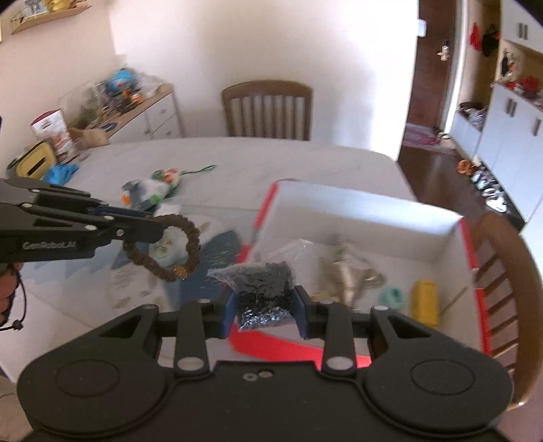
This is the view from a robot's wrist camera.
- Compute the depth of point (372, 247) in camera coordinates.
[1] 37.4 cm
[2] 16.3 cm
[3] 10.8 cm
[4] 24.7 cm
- 1
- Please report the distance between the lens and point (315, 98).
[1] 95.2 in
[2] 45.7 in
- 2
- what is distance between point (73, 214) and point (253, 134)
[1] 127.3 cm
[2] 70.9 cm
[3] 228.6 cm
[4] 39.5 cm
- 1
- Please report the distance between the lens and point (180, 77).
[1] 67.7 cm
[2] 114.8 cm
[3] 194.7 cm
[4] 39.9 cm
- 2
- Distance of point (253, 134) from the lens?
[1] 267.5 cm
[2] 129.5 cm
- 2
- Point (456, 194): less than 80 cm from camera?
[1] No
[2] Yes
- 1
